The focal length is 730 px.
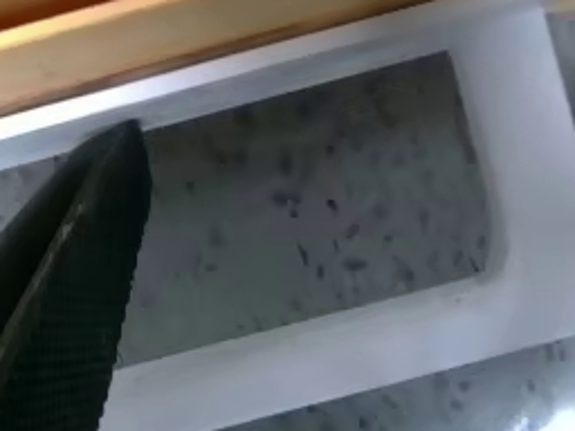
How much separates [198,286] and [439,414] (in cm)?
5.9

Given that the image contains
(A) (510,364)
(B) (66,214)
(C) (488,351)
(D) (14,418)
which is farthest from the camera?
(A) (510,364)

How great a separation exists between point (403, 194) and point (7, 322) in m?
0.095

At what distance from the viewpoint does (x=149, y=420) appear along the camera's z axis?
128 millimetres

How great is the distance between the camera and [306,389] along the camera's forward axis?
123 mm

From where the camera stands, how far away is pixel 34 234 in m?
0.092

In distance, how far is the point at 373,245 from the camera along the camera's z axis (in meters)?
0.159

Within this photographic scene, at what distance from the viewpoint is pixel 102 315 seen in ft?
0.327

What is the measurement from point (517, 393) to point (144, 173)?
0.093 meters

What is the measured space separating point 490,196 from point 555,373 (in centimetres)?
6.1

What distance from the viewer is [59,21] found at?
87mm

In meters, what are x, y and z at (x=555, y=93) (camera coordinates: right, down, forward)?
(0.043, -0.019, 0.111)

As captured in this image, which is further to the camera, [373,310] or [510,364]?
[510,364]

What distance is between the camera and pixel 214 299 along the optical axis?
0.163 m

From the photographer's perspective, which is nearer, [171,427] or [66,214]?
[66,214]

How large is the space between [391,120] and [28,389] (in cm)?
10.0

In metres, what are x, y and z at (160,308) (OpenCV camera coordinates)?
(-0.027, 0.020, 0.165)

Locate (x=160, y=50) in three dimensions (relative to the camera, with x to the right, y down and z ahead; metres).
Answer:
(-0.017, -0.023, 0.102)

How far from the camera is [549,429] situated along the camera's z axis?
155mm

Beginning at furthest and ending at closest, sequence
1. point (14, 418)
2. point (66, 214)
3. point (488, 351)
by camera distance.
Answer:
point (488, 351)
point (66, 214)
point (14, 418)

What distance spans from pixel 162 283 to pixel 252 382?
0.155ft

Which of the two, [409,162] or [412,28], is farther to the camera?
[409,162]

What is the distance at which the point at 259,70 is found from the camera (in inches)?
4.24
